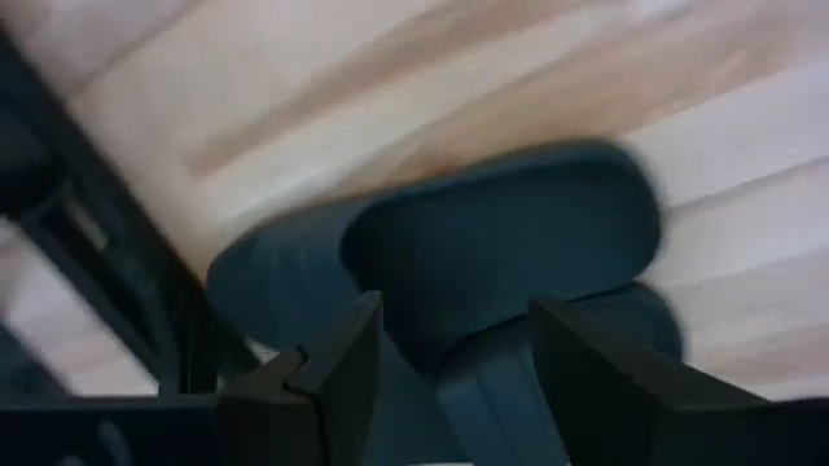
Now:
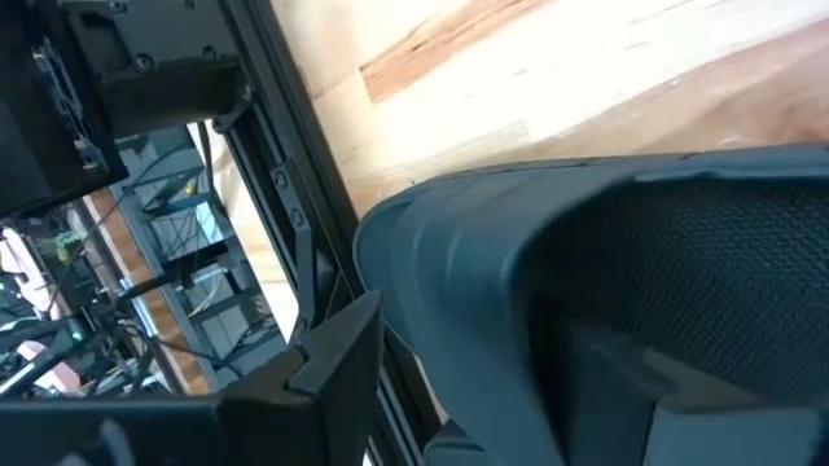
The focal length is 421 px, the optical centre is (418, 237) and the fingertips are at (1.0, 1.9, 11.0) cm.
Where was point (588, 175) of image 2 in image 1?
[358, 203]
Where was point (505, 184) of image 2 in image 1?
[318, 215]
